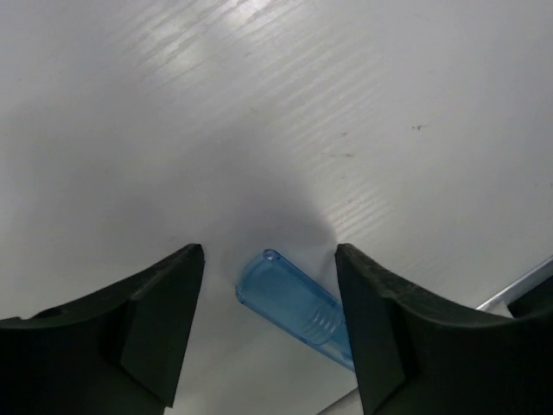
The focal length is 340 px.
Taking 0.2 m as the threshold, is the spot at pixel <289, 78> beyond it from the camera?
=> Nope
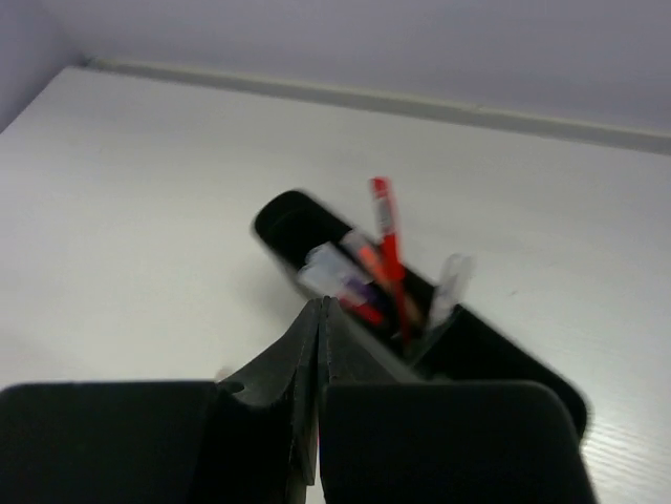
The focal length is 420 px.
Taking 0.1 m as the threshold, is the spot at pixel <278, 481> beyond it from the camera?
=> Nope
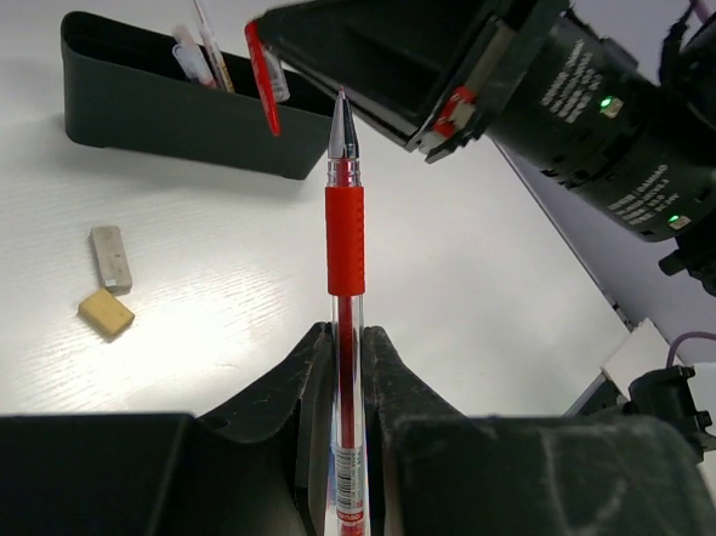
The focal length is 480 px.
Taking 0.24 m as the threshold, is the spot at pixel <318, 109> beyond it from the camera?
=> Yep
